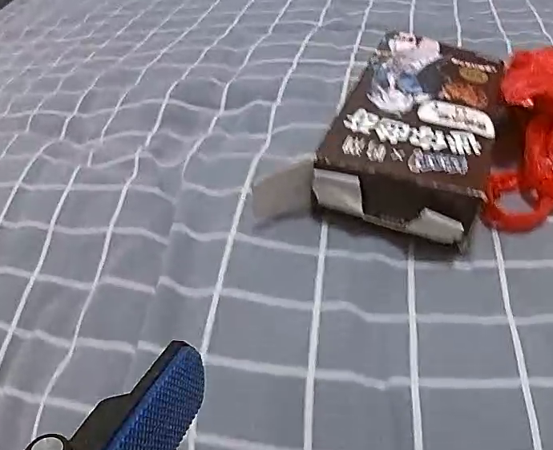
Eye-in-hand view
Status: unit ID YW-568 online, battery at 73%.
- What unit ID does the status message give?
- The unit ID is YW-568.
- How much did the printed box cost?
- The photo doesn't show what the box cost, so I can't tell.
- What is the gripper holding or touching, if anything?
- The gripper doesn't appear to be holding or touching anything.
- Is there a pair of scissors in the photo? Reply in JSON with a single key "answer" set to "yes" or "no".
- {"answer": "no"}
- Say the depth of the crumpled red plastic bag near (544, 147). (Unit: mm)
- Around 267 millimeters.
